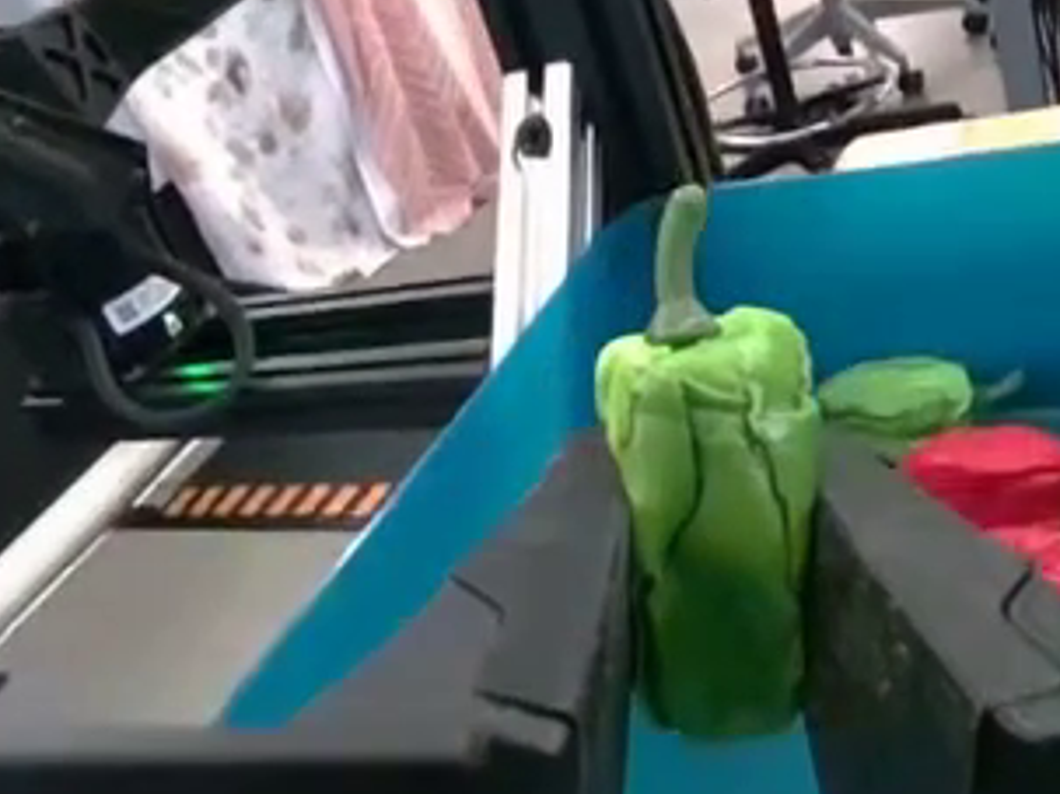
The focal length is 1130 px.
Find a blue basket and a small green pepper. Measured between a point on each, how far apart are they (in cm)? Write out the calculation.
Blue basket: at (981, 260), depth ≈ 25.7 cm
Small green pepper: at (711, 417), depth ≈ 8.9 cm
Offset in the image plane ≈ 8.5 cm
Depth offset = 25.7 - 8.9 = 16.8 cm
Distance = sqrt(offset in the image plane^2 + depth offset^2) = sqrt(8.5^2 + 16.8^2) = 18.8 cm
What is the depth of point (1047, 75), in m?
1.49
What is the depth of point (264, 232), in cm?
240.0
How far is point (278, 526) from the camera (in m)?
1.90
